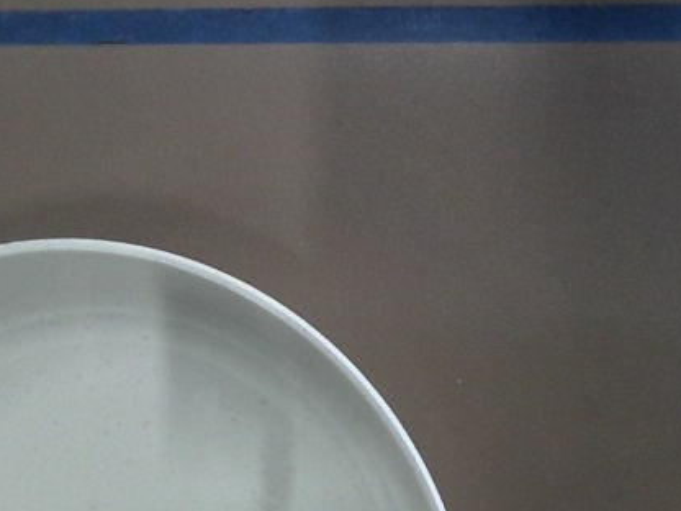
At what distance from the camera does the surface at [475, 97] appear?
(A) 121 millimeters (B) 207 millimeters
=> B
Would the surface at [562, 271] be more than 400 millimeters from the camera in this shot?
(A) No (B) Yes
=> A
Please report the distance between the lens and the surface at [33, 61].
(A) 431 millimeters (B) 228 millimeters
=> B
